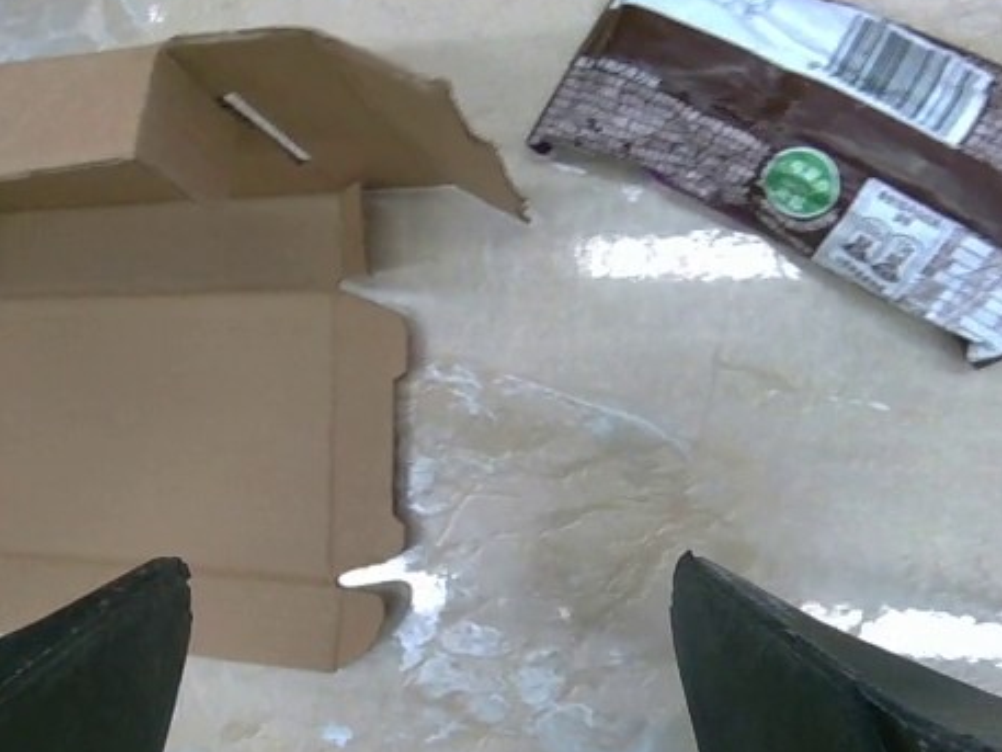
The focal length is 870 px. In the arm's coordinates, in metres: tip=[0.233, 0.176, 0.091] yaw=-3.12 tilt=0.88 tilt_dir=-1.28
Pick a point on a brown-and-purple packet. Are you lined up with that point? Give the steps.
Brown-and-purple packet: at (915, 167)
Where the gripper would land if it went straight down: (523, 528)
Error right in the image ≈ 0.086 m
Error up in the image ≈ 0.077 m
Image right, in the arm's axes = (cos(yaw), sin(yaw)) = (cos(-3.12), sin(-3.12)) = (-1.000, -0.022)
Image up, in the arm's axes = (-sin(yaw), cos(yaw)) = (0.022, -1.000)
Move = error right * image right + error up * image up = 0.086 * (-1.000, -0.022) + 0.077 * (0.022, -1.000) = (-0.084, -0.079) m
Target = tip + move = (0.233, 0.176) + (-0.084, -0.079) = (0.149, 0.097) m
Length of the move = sqrt((-0.084)^2 + (-0.079)^2) = 0.115 m
Lined up (within 0.02 m)? 0.115 >= 0.02, so no
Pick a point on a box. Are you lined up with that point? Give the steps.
Box: at (161, 380)
Where the gripper would land if it went straight down: (523, 528)
Error right in the image ≈ -0.106 m
Error up in the image ≈ 0.040 m
Image right, in the arm's axes = (cos(yaw), sin(yaw)) = (cos(-3.12), sin(-3.12)) = (-1.000, -0.022)
Image up, in the arm's axes = (-sin(yaw), cos(yaw)) = (0.022, -1.000)
Move = error right * image right + error up * image up = -0.106 * (-1.000, -0.022) + 0.040 * (0.022, -1.000) = (0.107, -0.038) m
Target = tip + move = (0.233, 0.176) + (0.107, -0.038) = (0.340, 0.138) m
Length of the move = sqrt(0.107^2 + (-0.038)^2) = 0.114 m
Lined up (within 0.02 m)? 0.114 >= 0.02, so no
